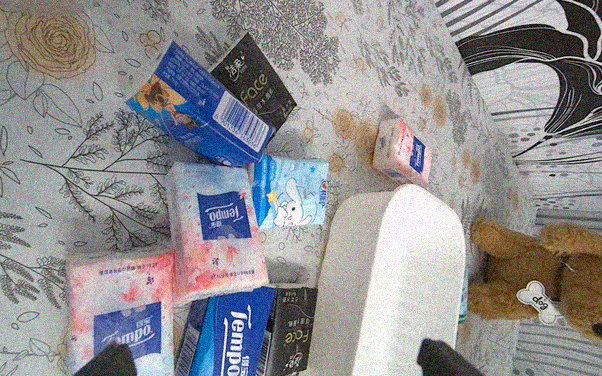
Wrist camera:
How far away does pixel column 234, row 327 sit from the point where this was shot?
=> ~20.2cm.
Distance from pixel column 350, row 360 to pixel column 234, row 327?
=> ~8.7cm.
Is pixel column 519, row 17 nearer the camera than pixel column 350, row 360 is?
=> Nope.
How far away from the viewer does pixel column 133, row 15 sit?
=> ~17.9cm.
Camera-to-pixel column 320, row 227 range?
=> ~29.7cm.
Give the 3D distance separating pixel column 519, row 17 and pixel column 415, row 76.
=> ~16.8cm.
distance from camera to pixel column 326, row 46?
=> ~29.6cm.
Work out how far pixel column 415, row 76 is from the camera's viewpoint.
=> ~40.7cm.
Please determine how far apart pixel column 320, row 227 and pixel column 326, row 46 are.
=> ~16.2cm.
